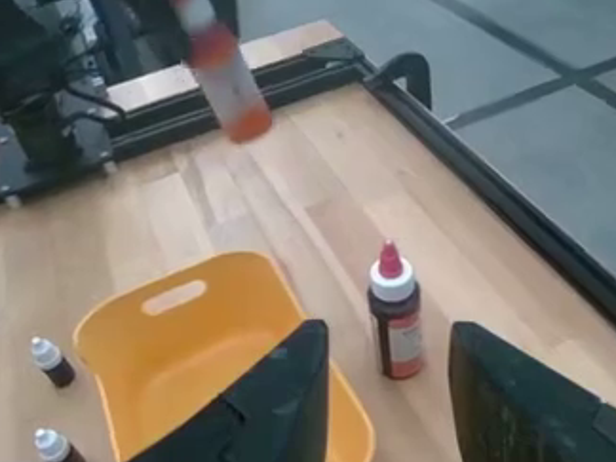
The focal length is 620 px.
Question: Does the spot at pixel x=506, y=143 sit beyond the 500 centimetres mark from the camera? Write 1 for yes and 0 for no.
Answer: 0

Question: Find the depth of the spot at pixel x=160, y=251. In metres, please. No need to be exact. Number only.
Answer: 0.59

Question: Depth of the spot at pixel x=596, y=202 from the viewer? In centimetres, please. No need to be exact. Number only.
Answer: 174

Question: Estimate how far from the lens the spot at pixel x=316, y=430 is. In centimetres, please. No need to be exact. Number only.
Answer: 9

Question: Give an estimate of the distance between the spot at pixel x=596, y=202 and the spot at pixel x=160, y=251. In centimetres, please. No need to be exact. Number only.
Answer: 150

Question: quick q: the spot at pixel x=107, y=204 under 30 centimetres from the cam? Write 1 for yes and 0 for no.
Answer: 0

